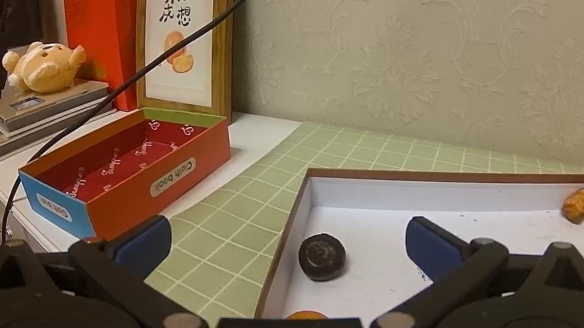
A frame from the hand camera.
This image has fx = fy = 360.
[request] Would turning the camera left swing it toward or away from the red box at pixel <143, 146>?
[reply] toward
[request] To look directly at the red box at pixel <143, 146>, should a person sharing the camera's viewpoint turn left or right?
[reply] left
